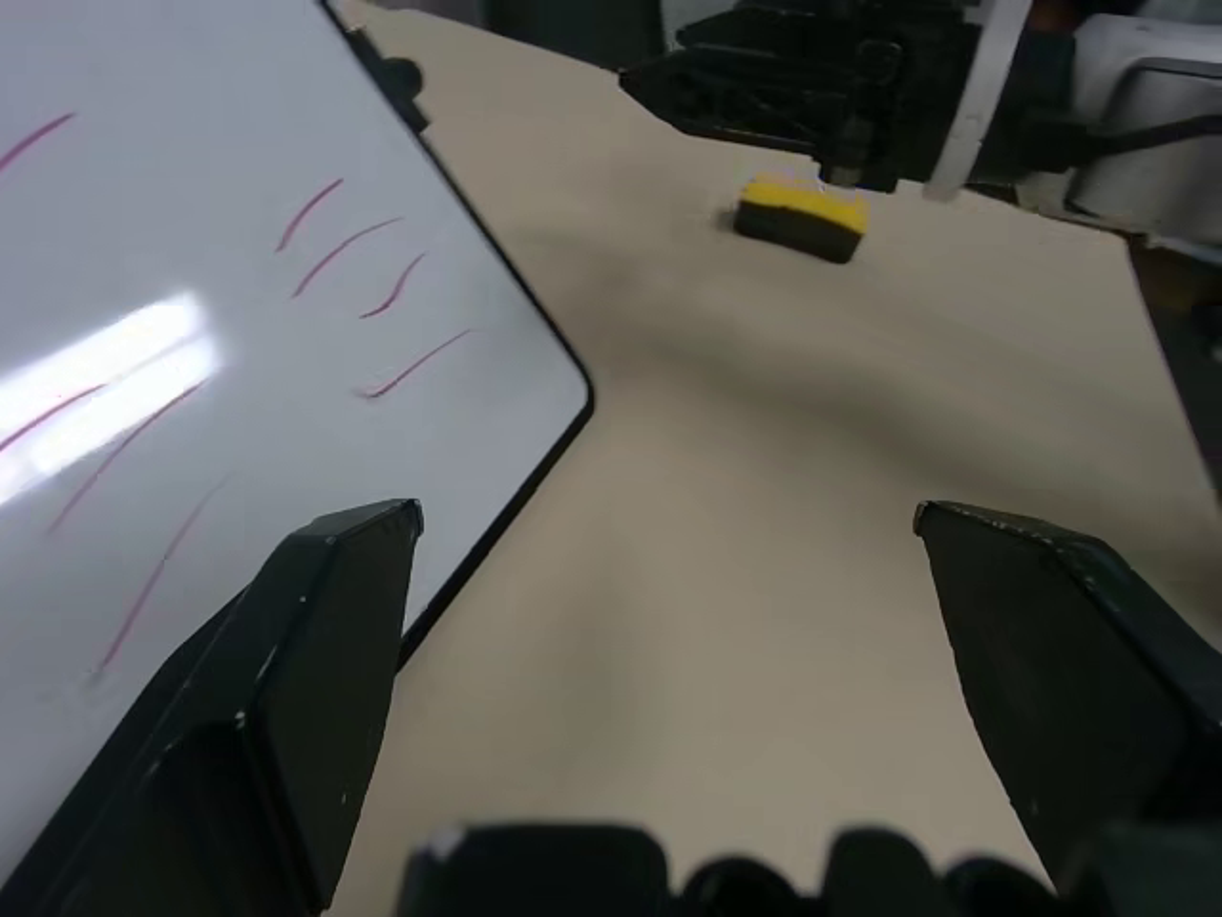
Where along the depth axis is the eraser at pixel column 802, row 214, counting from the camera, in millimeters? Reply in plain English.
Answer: In camera coordinates, the eraser at pixel column 802, row 214 has a depth of 427 millimeters.
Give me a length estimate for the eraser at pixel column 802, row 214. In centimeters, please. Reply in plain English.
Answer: The object referred to as the eraser at pixel column 802, row 214 is roughly 7 centimeters long.
